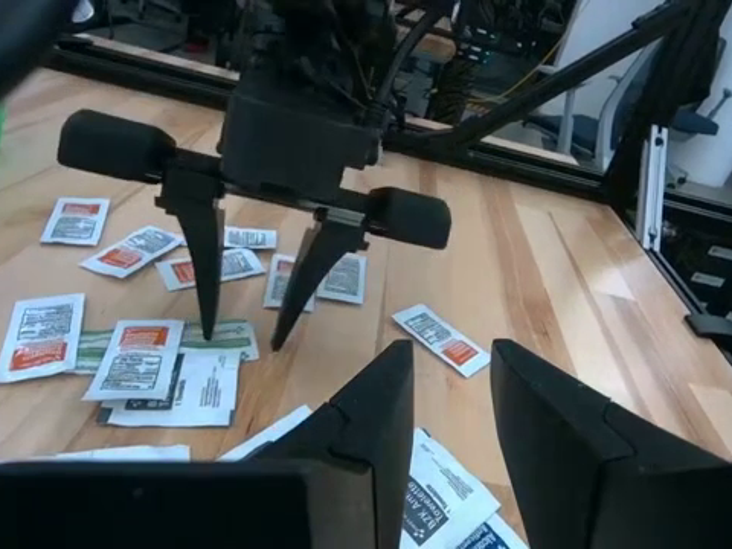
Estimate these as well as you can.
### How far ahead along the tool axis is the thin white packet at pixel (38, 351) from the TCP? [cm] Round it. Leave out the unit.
11

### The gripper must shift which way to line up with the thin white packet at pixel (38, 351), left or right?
left

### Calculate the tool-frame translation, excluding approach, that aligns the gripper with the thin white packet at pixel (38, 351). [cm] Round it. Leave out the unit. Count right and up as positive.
[-19, -6]

